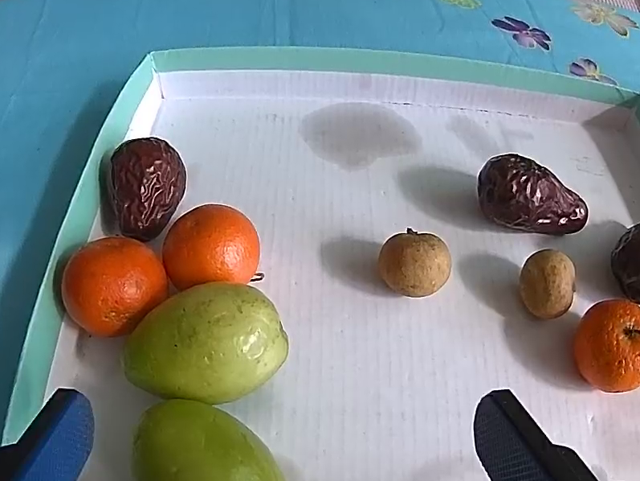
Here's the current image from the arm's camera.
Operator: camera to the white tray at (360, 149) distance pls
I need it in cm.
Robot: The camera is 24 centimetres from the white tray at (360, 149).
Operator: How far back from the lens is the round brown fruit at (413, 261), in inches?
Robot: It's 7 inches away.
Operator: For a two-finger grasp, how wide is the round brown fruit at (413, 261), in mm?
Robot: My estimate is 28 millimetres.
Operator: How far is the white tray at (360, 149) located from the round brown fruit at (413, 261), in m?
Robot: That's roughly 0.08 metres.
